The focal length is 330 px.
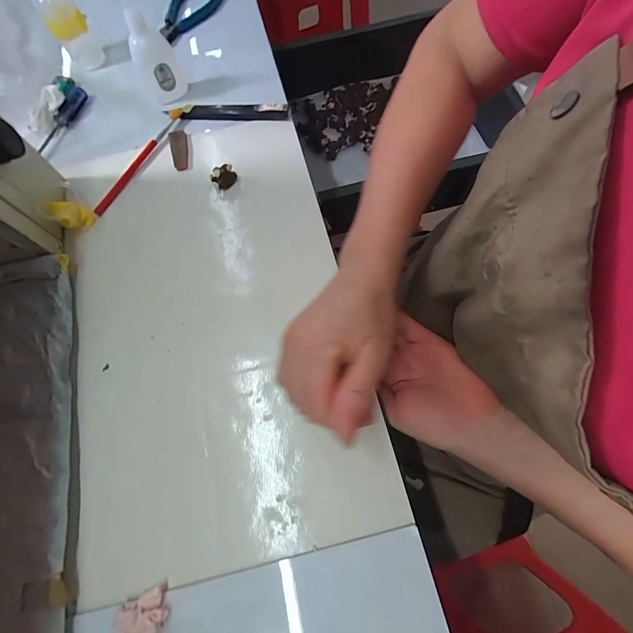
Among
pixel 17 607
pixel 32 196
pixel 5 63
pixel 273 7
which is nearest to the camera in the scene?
pixel 17 607

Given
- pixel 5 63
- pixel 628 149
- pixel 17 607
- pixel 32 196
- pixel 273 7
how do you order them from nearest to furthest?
pixel 628 149 → pixel 17 607 → pixel 32 196 → pixel 5 63 → pixel 273 7

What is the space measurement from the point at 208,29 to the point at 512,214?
44.6 cm

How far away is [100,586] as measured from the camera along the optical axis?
0.222m

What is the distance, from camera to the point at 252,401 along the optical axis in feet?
0.846

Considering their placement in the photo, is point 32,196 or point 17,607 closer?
point 17,607

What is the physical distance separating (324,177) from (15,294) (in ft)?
1.888

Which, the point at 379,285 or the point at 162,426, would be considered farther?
the point at 162,426

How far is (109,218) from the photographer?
1.064ft

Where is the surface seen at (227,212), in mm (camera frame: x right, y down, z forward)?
(-87, -101, 320)

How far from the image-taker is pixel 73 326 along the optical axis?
28.3 cm

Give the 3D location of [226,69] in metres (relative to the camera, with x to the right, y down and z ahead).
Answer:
(-0.105, -0.287, 0.383)

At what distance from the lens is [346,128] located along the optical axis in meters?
0.718

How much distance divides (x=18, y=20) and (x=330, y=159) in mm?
514

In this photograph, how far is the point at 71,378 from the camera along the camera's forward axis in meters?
0.265

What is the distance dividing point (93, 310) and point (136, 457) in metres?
0.133

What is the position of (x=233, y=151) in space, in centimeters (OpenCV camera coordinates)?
(-8.8, -17.5, 35.1)

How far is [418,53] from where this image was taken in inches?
10.49

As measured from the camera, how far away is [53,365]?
262mm

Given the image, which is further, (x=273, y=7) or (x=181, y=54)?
(x=273, y=7)

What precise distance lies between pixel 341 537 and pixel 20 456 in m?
0.235

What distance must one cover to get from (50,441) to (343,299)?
0.236 meters

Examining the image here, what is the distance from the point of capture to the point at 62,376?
262 mm
